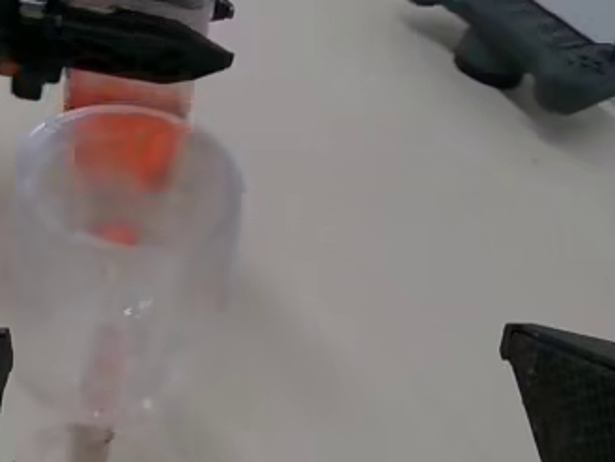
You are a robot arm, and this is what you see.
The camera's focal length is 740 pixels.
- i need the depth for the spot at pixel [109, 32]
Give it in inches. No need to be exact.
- I'd say 12in.
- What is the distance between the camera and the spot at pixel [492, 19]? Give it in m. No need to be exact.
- 0.65m, roughly.
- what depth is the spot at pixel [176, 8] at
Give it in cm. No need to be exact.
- Close to 32cm.
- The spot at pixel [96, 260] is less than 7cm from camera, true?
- No.
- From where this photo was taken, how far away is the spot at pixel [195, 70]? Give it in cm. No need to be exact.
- Depth: 32cm.
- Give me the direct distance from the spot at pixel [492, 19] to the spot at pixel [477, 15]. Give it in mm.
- Around 14mm.
